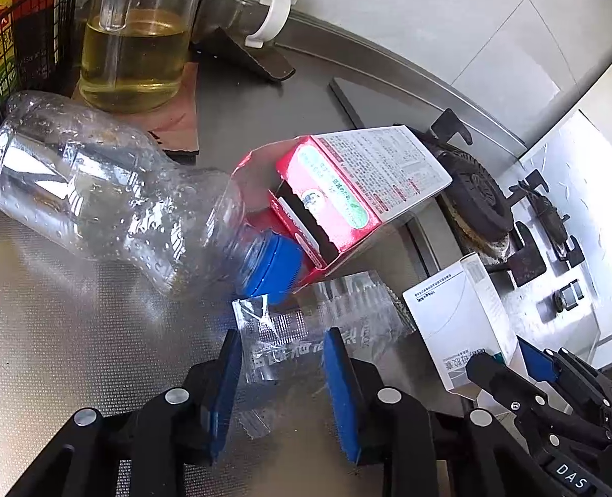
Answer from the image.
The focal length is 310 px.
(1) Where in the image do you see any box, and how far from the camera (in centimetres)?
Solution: (465,334), 15.3 cm
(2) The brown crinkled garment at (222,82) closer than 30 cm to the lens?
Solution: brown crinkled garment not found
